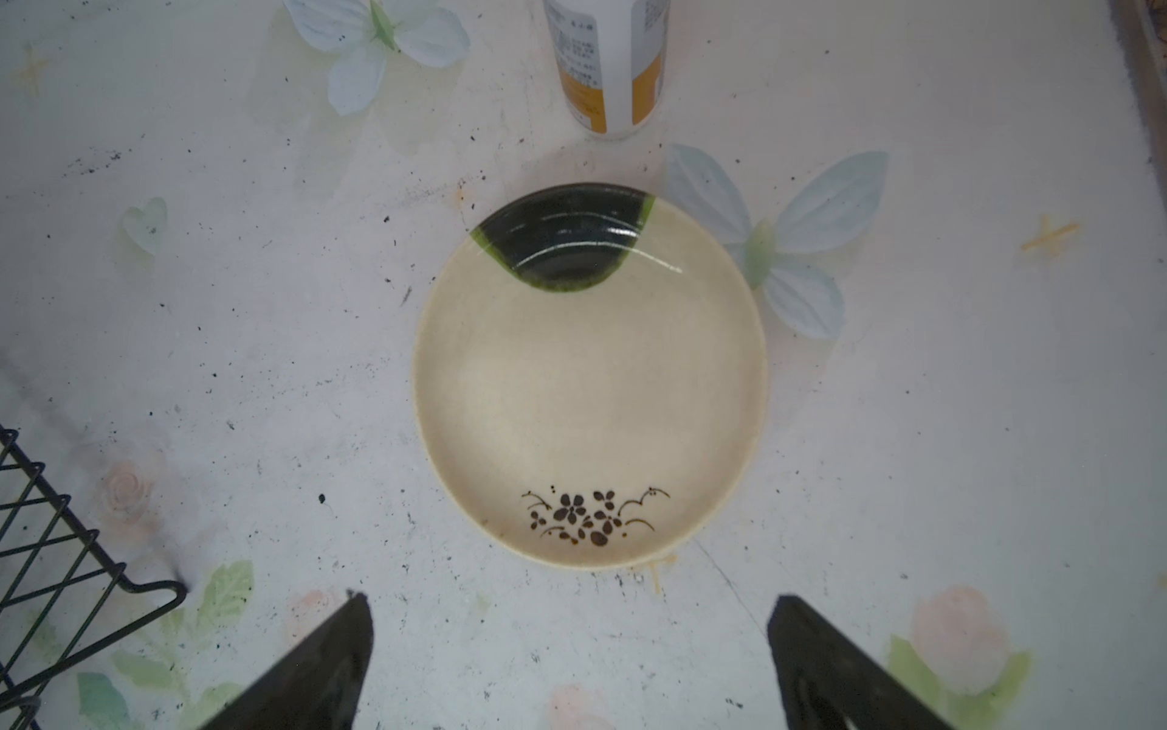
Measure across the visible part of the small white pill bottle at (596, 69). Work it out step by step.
True span ≈ 4.5 cm
Opposite edges: (558, 69), (662, 69)
Apparent span = 662 − 558 = 104 px
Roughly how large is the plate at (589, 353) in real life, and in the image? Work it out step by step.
True span ≈ 15.1 cm
Opposite edges: (413, 376), (767, 376)
Apparent span = 767 − 413 = 354 px
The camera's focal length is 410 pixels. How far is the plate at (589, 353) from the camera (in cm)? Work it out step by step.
Distance = focal length × true span ÷ apparent span = 410 × 15.1 ÷ 354 = 17.5 cm
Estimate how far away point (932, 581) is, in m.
0.191
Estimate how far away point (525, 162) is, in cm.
21.9
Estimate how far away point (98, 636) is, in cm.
26.1
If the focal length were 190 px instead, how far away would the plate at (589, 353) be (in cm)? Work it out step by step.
Distance = focal length × true span ÷ apparent span = 190 × 15.1 ÷ 354 = 8.1 cm
